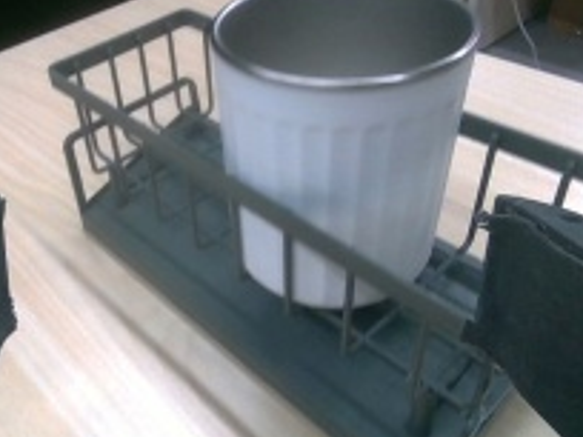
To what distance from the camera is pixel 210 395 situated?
272 millimetres

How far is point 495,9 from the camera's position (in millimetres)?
1849

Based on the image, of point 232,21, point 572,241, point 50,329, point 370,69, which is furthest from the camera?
point 50,329

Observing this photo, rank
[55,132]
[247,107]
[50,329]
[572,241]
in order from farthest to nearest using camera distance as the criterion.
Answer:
[55,132]
[50,329]
[247,107]
[572,241]

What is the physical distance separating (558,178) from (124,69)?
1.076 feet

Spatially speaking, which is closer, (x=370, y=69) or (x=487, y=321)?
(x=487, y=321)

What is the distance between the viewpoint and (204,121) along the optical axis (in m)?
0.355

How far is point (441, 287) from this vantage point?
274 millimetres

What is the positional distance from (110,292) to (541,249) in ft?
0.851

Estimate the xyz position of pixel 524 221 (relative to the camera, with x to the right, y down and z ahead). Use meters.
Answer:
(0.032, 0.000, 0.094)

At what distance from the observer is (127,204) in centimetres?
33.7

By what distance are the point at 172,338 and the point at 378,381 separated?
0.097 meters

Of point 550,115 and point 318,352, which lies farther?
point 550,115

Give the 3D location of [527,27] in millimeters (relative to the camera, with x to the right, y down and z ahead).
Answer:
(719, -598, 2041)

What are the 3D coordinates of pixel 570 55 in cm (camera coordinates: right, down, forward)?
(78.8, -47.3, 191.6)

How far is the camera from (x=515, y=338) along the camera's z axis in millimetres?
98

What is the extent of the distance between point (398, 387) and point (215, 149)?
157 mm

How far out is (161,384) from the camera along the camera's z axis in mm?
275

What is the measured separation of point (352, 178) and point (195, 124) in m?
0.177

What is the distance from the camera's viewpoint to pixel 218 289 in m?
0.294

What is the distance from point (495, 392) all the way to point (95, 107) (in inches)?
7.75

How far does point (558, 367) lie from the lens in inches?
3.52
